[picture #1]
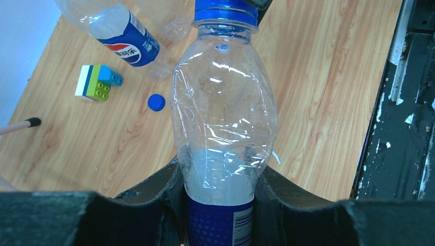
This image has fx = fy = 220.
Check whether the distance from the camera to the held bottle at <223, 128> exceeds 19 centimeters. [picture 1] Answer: no
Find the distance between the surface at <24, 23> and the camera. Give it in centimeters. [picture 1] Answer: 50.7 centimeters
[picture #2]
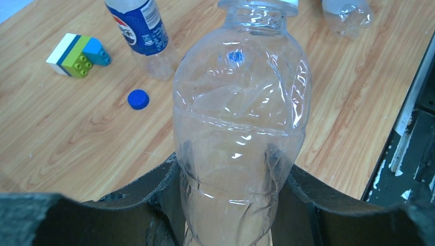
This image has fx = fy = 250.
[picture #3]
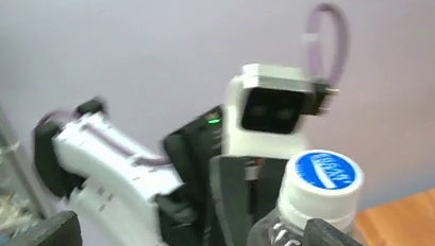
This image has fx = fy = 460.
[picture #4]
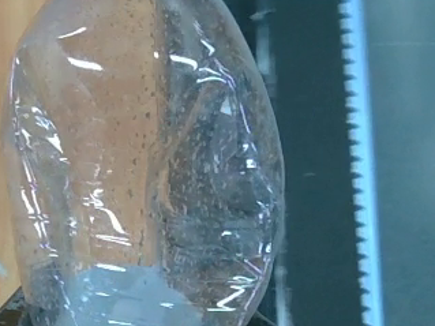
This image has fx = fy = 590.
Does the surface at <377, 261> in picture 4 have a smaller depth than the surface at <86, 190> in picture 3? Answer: yes
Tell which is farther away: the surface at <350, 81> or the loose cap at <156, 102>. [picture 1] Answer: the loose cap at <156, 102>
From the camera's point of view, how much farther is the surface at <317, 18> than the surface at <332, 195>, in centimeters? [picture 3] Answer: 61.3 centimeters
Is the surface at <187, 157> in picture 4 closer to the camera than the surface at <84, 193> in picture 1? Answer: no
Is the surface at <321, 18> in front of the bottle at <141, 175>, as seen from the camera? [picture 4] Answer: no
